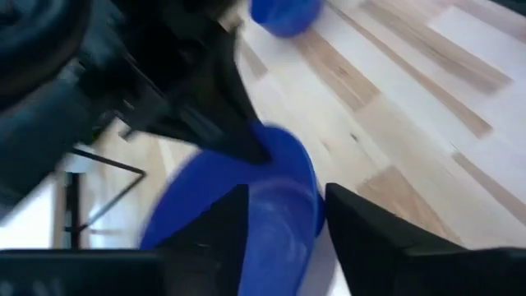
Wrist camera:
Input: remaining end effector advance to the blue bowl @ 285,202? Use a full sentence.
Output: In the gripper's forward direction, the gap from the tips to the blue bowl @ 285,202 measures 0.045 metres.
